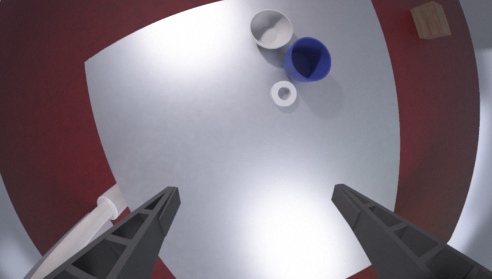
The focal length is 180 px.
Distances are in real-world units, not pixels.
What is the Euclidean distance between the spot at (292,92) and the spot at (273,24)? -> approximately 180 millimetres
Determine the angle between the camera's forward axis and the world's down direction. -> approximately 12 deg
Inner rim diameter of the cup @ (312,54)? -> approximately 89 millimetres
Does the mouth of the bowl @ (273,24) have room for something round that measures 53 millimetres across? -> yes
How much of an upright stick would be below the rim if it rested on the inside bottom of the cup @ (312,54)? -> approximately 86 millimetres
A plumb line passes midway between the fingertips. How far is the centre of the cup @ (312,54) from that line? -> approximately 206 millimetres
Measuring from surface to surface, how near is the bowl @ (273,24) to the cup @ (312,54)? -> approximately 11 millimetres
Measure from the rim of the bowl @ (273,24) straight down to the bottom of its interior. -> approximately 45 millimetres
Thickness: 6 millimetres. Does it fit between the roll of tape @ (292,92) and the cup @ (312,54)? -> yes
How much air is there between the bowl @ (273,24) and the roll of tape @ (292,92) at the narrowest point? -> approximately 77 millimetres
